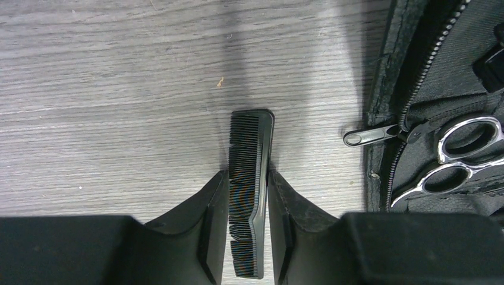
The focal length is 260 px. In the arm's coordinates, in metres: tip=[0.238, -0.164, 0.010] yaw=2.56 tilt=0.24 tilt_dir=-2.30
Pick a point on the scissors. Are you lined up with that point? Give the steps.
Scissors: pixel (449, 161)
Spot straight below the gripper: (246, 174)
Error right in the image ≈ 0.104 m
Error up in the image ≈ 0.018 m
Image right, in the arm's axes = (cos(yaw), sin(yaw)) = (cos(2.56), sin(2.56)) = (-0.836, 0.549)
Image up, in the arm's axes = (-sin(yaw), cos(yaw)) = (-0.549, -0.836)
Move = error right × image right + error up × image up = 0.104 × (-0.836, 0.549) + 0.018 × (-0.549, -0.836) = (-0.097, 0.042) m
Target = tip + move = (0.238, -0.164) + (-0.097, 0.042) = (0.141, -0.122) m
Distance to move = √((-0.097)² + 0.042²) = 0.106 m
Lined up (within 0.02 m)? 0.106 ≥ 0.02, so no
